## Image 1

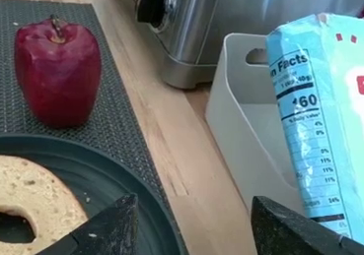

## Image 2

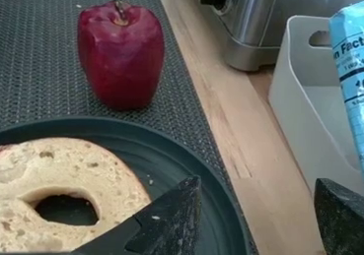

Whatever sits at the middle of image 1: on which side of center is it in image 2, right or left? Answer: right
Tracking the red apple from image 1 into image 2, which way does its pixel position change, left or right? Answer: right
